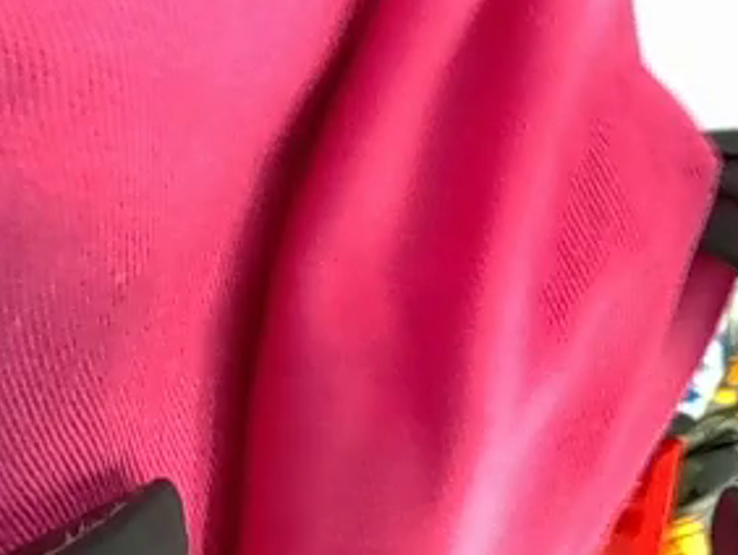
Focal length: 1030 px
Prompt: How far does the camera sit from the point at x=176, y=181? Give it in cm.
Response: 13.8 cm

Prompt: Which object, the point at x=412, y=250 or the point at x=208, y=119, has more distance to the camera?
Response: The point at x=412, y=250

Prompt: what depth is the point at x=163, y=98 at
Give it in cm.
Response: 13.2 cm

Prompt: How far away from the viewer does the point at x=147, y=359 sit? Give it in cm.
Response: 14.3 cm

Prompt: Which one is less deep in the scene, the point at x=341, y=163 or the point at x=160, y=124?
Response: The point at x=160, y=124

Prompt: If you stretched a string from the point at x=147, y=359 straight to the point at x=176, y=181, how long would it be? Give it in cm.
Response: 2.4 cm

